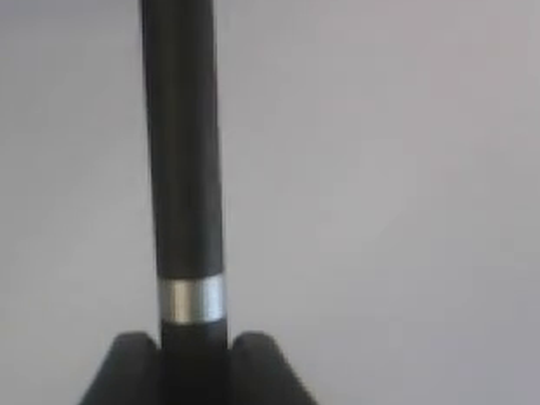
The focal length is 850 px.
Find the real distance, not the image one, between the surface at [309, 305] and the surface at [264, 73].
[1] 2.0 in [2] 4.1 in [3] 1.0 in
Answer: [1] 2.0 in
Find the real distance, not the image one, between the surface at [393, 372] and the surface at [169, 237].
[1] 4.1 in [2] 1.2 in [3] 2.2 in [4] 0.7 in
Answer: [1] 4.1 in
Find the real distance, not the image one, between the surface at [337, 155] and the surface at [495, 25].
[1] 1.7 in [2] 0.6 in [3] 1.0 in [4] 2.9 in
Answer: [1] 1.7 in
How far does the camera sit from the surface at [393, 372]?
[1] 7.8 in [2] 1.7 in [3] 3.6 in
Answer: [1] 7.8 in
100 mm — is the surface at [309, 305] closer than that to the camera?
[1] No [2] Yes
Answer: [1] No
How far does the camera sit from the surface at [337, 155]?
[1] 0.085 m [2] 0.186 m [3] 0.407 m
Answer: [2] 0.186 m
